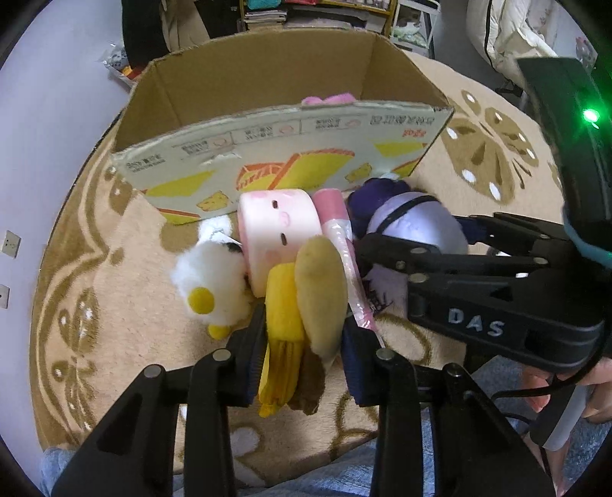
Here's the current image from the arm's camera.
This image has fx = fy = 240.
[request] Does this frame include the pink-faced cushion plush?
[reply] yes
[request] Does the open cardboard box located at (x=283, y=168) lie beyond 0.1 m of the camera?
[reply] yes
[request] How far away does the doll located at (x=416, y=218) sit from the point where this was shot, in meters?
[reply] 0.13
[request] Give a pixel on a beige patterned rug, and its distance along the optical axis in meters.
[reply] (x=126, y=306), 0.17 m
